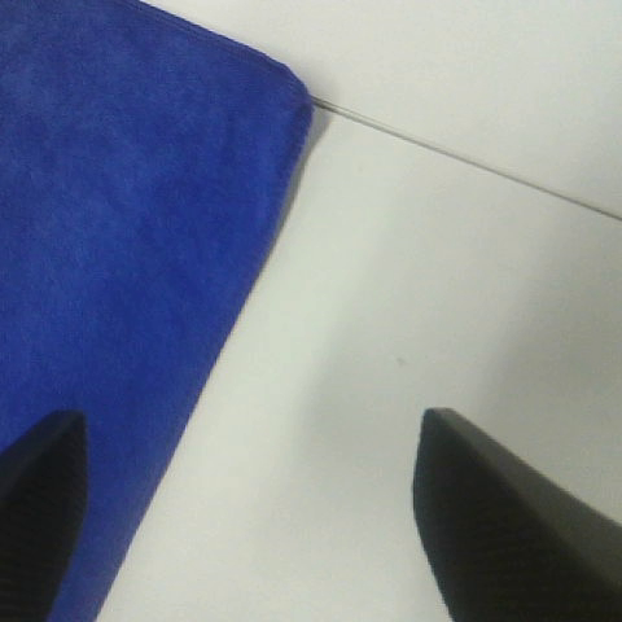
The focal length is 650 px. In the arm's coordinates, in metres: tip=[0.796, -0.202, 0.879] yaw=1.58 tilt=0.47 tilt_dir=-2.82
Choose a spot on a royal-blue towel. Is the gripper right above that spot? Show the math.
Royal-blue towel: pixel (62, 174)
Where the gripper would land: (294, 396)
Gap right in the image ≈ -0.096 m
Gap up in the image ≈ 0.092 m
Image right, in the arm's axes = (cos(yaw), sin(yaw)) = (cos(1.58), sin(1.58)) = (-0.009, 1.000)
Image up, in the arm's axes = (-sin(yaw), cos(yaw)) = (-1.000, -0.009)
Move = gap right · image right + gap up · image up = -0.096 · (-0.009, 1.000) + 0.092 · (-1.000, -0.009) = (-0.091, -0.097) m
Target = tip + move = (0.796, -0.202) + (-0.091, -0.097) = (0.705, -0.299) m
Distance to move = √((-0.091)² + (-0.097)²) = 0.133 m
Lined up (within 0.02 m)? 0.133 ≥ 0.02, so no
